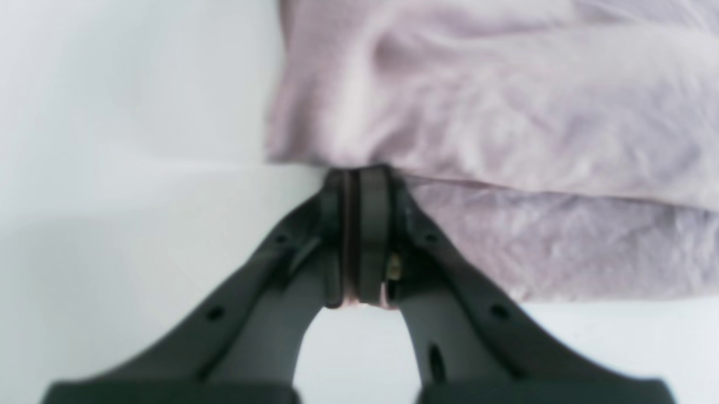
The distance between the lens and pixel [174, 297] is 0.119 meters.
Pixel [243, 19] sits 0.119 meters from the camera.
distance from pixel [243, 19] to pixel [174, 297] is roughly 0.107 meters
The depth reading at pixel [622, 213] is 0.127 meters.
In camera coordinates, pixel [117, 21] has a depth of 0.117 meters.
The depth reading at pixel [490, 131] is 0.122 meters.
